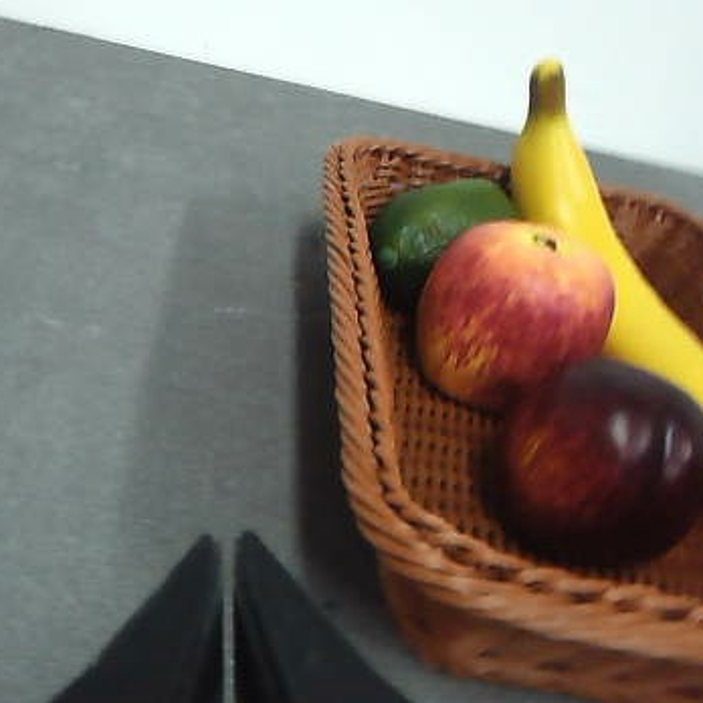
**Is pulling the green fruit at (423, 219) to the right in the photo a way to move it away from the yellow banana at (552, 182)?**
no

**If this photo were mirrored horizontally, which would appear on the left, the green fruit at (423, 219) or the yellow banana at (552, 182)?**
the yellow banana

